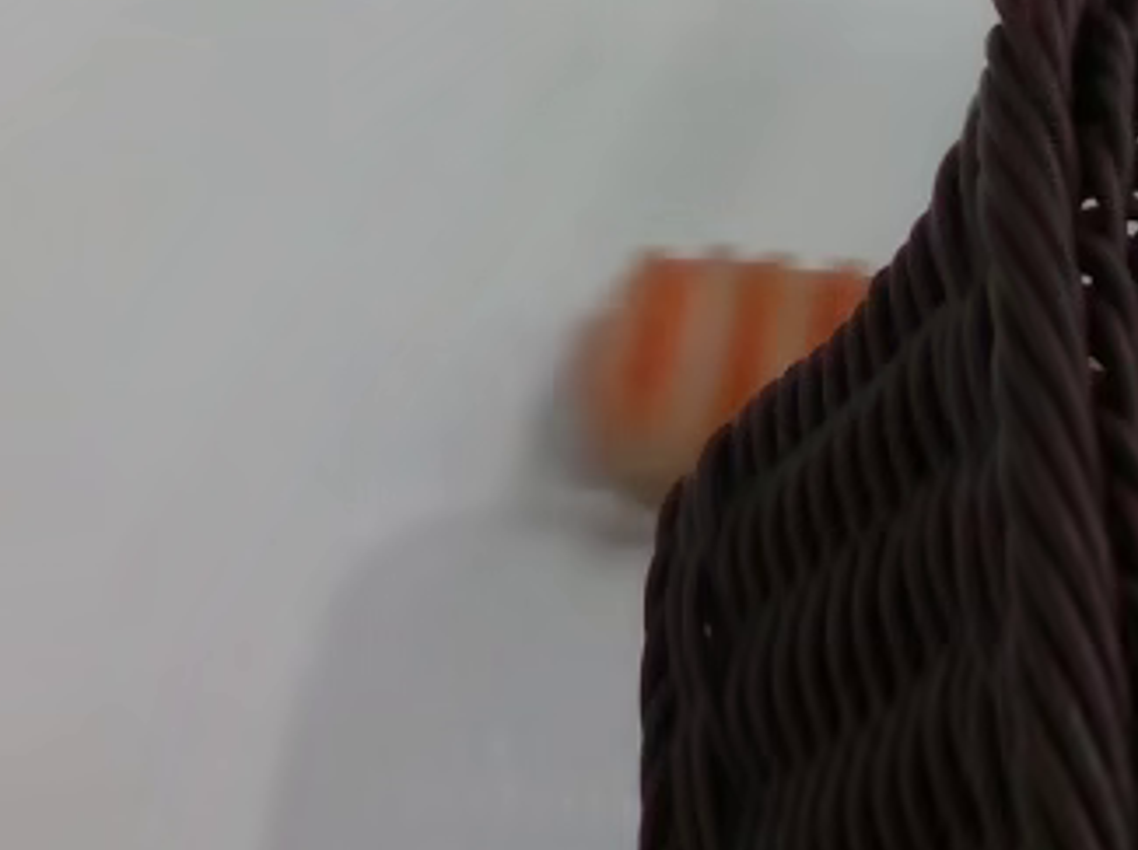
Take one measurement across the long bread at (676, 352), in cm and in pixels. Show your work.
Actual span: about 6.8 cm
Edges: (575, 452), (775, 256)
Apparent span = sqrt((775 - 575)^2 + (452 - 256)^2) = 280 px
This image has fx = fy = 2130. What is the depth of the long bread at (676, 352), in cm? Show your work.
Depth = focal length * actual span / apparent span = 2130 * 6.8 / 280 = 51.7 cm
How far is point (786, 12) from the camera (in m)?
0.622
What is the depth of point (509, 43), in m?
0.607
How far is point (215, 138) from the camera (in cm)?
57.4
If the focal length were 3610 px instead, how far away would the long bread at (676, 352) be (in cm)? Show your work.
Depth = focal length * actual span / apparent span = 3610 * 6.8 / 280 = 87.7 cm
